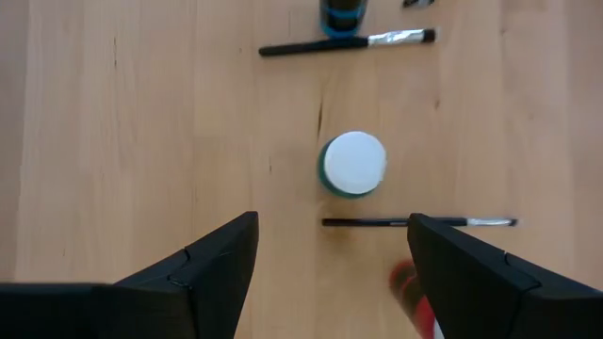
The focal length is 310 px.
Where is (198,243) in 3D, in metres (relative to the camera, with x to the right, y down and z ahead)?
(-0.027, 0.018, 0.079)

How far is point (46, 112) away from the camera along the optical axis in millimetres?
242

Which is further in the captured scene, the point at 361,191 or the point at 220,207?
the point at 220,207

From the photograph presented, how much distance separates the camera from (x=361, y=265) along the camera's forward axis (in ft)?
0.737

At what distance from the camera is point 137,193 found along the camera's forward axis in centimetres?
23.5

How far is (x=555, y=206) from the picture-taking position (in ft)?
0.725

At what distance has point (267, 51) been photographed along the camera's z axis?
232mm

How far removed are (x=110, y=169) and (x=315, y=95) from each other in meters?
0.170

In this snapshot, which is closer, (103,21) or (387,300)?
(387,300)

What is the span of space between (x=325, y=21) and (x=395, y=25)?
0.057 meters

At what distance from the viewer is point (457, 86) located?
0.749ft

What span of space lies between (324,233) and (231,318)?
0.150 meters

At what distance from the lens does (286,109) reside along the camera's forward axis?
0.765 feet

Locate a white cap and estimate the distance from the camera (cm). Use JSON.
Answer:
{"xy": [353, 165], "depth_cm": 13.0}

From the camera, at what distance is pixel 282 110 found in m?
0.233

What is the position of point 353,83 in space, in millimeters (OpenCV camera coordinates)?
(38, -68, 232)

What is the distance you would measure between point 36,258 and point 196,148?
153mm
